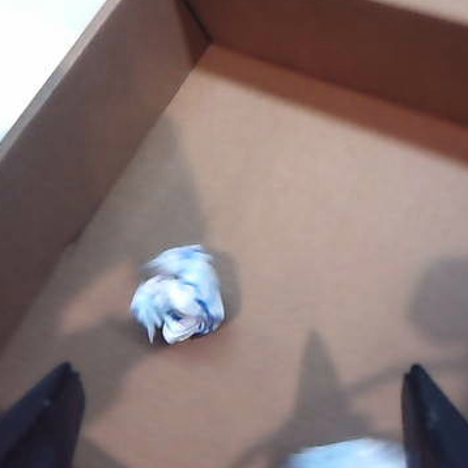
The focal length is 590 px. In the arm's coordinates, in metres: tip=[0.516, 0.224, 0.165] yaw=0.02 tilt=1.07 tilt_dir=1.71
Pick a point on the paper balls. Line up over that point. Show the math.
Paper balls: at (178, 294)
Going straight down, the gripper lands at: (347, 440)
Gap right in the picture ≈ -0.061 m
Gap up in the picture ≈ 0.046 m
Picture right, in the arm's axes = (cos(yaw), sin(yaw)) = (cos(0.02), sin(0.02)) = (1.000, 0.020)
Picture up, in the arm's axes = (-sin(yaw), cos(yaw)) = (-0.020, 1.000)
Move = gap right × picture right + gap up × picture up = -0.061 × (1.000, 0.020) + 0.046 × (-0.020, 1.000) = (-0.062, 0.045) m
New position = tip + move = (0.516, 0.224) + (-0.062, 0.045) = (0.454, 0.269) m
Distance to move = √((-0.062)² + 0.045²) = 0.077 m
Lined up to begin with (within 0.02 m)? 0.077 ≥ 0.02, so no
